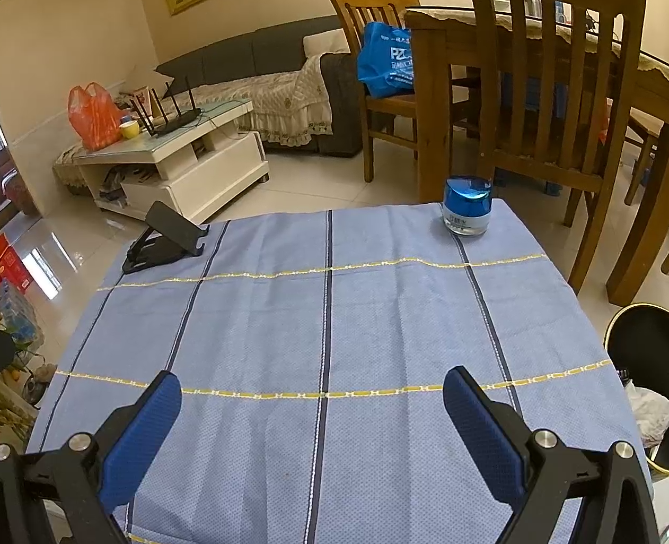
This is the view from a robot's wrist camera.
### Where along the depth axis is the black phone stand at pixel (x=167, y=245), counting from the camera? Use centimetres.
Depth: 45.5 cm.

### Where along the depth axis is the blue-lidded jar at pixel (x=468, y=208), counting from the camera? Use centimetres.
Depth: 36.9 cm.

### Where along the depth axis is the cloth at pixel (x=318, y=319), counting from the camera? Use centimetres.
Depth: 32.2 cm.

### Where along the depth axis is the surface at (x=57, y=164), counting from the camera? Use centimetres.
Depth: 195.9 cm.

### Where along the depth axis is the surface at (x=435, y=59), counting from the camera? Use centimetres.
Depth: 65.3 cm.

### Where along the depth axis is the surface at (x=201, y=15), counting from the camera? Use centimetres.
Depth: 216.3 cm.

